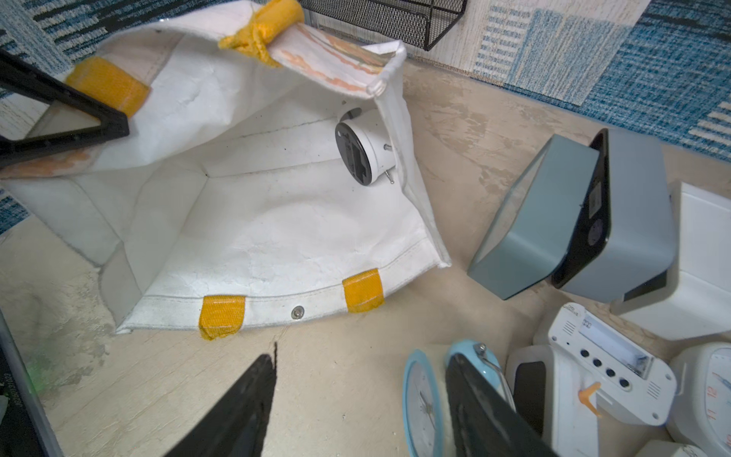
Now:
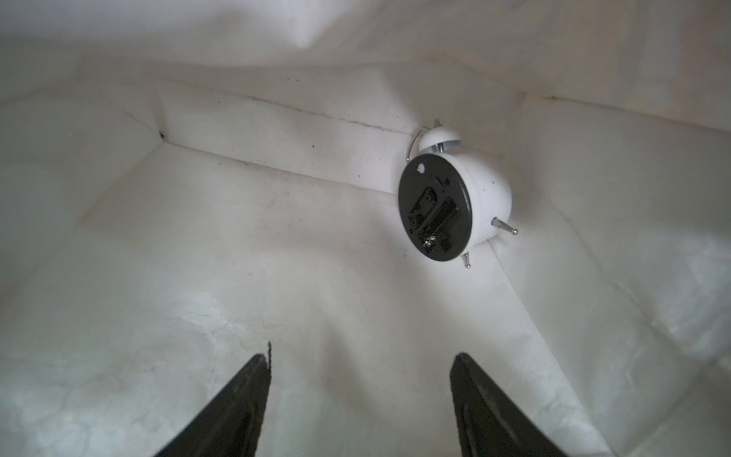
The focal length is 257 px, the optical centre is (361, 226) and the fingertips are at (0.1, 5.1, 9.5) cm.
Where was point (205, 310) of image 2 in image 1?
[243, 243]
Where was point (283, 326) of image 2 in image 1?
[282, 241]
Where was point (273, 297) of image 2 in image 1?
[275, 230]
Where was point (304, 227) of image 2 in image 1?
[290, 194]
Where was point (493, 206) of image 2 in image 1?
[379, 138]
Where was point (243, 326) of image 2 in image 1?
[262, 245]
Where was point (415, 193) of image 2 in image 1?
[344, 151]
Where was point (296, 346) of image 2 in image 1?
[290, 247]
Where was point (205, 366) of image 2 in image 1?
[247, 262]
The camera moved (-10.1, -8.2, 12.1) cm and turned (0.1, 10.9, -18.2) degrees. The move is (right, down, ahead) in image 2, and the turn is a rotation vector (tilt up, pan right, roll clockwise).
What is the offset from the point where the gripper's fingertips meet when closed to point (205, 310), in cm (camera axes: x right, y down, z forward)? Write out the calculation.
In image 1: (243, 243)
Lens distortion: small
Without the rotation = (243, 243) rotated by (-0.1, -10.9, 18.2) degrees = (179, 195)
Disparity in y = 195 - 310 = -115 px
Pixels from centre = 195 - 226 = -31 px
Depth = (focal length · move down - pixels from centre · move ahead) / disparity = (257 · (-8.2) - (-31) · 12.1) / (-115) = (-2107.4 - (-375.1)) / (-115) = -1732.3 / (-115) = 15.1 cm
Right of the camera ≈ -9.2 cm
Down from the camera ≈ 4.6 cm
From the fingertips = (right, down, depth) - fingertips = (-9.2, 4.6, 15.1) - (0.1, 5.1, 9.5) = (-9.3, -0.5, 5.6) cm
Would the fingertips close on that exact spot? no
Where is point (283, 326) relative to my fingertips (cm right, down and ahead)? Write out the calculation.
In image 1: (282, 241)
Lens distortion: small
Without the rotation = (282, 241) rotated by (-0.1, -10.9, 18.2) degrees = (224, 207)
Disparity in y = 207 - 326 = -119 px
Pixels from centre = 207 - 226 = -19 px
Depth = (focal length · move down - pixels from centre · move ahead) / disparity = (257 · (-8.2) - (-19) · 12.1) / (-119) = (-2107.4 - (-229.9)) / (-119) = -1877.5 / (-119) = 15.8 cm
Right of the camera ≈ -4.8 cm
Down from the camera ≈ 5.7 cm
From the fingertips = (right, down, depth) - fingertips = (-4.8, 5.7, 15.8) - (0.1, 5.1, 9.5) = (-4.9, 0.6, 6.3) cm
Would the fingertips close on that exact spot? no
